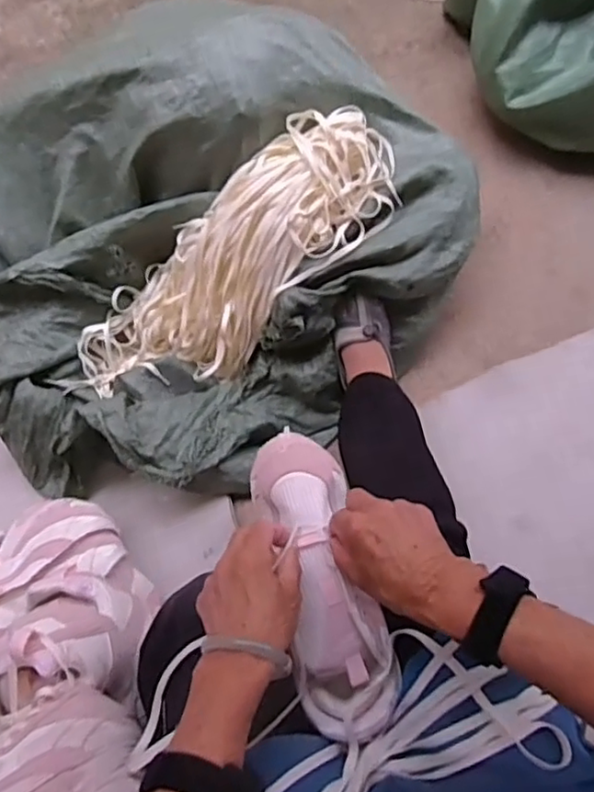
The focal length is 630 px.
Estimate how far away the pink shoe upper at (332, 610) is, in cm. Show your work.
Opposite edges: (286, 427), (365, 741)
Physical size: about 28.8 cm
Size in the image = sqrt((365 - 286)^2 + (741 - 427)^2) = 324 px
Depth = focal length * physical size / size in the image = 630 * 28.8 / 324 = 56.0 cm
